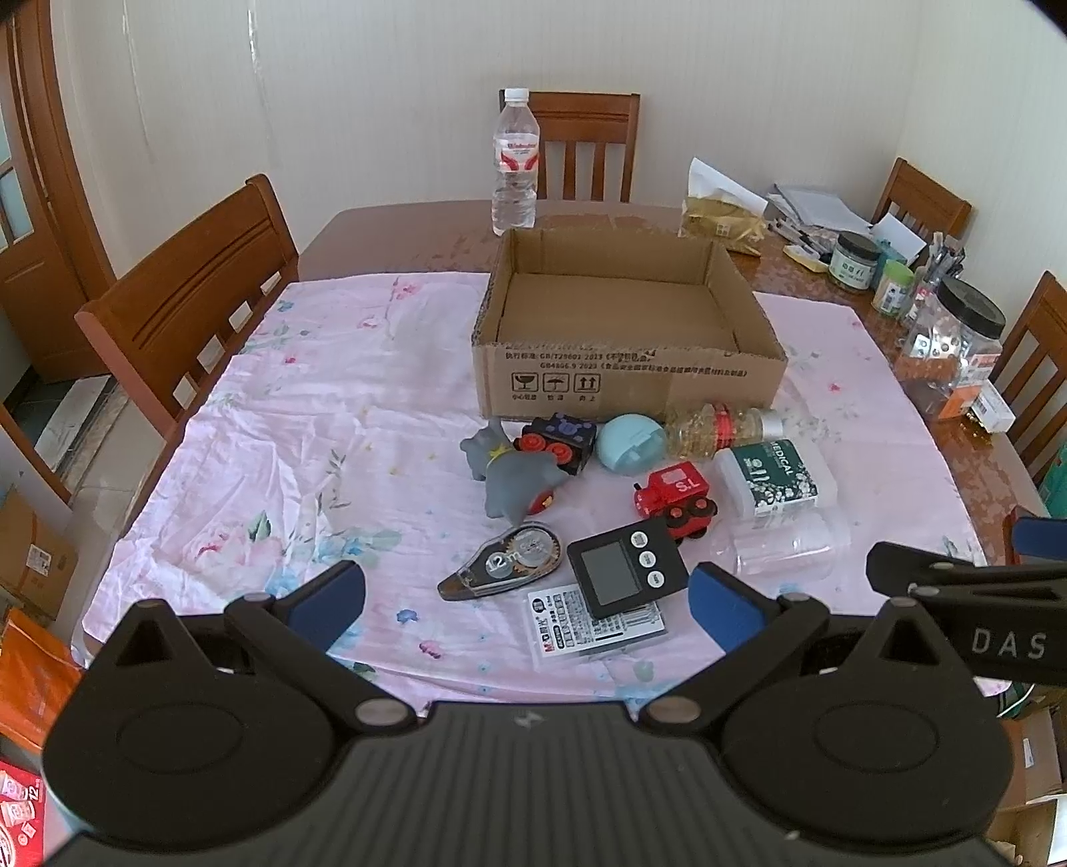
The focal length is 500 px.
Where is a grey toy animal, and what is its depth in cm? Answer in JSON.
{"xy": [520, 479], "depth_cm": 32.7}
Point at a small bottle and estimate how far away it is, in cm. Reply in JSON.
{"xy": [517, 139], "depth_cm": 56.4}
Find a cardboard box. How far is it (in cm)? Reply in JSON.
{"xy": [594, 323], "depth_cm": 49.5}
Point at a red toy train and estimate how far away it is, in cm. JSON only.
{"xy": [675, 492], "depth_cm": 33.2}
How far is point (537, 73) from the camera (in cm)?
108.6
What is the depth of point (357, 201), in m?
1.370
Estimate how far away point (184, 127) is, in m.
1.085
